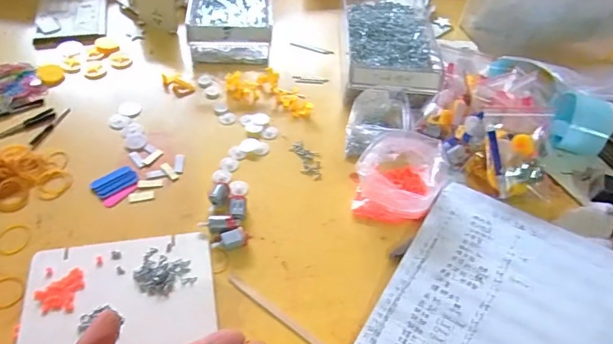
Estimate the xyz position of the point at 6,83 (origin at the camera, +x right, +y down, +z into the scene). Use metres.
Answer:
(-0.422, -0.124, 0.576)

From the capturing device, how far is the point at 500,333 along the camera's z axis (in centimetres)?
40.5

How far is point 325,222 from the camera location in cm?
48.3

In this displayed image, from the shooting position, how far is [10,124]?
0.534 metres

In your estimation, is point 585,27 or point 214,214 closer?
point 214,214

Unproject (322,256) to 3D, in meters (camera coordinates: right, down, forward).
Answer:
(0.016, 0.091, 0.454)

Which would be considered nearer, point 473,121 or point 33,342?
point 33,342

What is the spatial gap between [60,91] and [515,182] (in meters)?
0.602

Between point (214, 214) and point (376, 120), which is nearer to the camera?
point (214, 214)

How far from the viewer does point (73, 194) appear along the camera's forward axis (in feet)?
1.542

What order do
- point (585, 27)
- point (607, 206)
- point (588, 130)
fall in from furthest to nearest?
1. point (585, 27)
2. point (588, 130)
3. point (607, 206)

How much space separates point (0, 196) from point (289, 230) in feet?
1.085

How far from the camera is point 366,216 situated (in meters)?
0.487

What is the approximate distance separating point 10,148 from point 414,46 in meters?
0.558

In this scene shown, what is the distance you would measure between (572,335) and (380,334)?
0.565ft

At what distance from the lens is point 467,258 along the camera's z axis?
1.488ft

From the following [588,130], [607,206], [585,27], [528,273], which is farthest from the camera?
[585,27]

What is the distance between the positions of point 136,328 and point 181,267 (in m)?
0.070

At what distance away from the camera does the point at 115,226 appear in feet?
1.494

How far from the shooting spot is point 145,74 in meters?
0.638

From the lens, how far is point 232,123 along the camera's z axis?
22.73 inches

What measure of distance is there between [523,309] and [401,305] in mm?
113

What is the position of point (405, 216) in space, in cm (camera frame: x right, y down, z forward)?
(10.7, 5.0, 48.2)
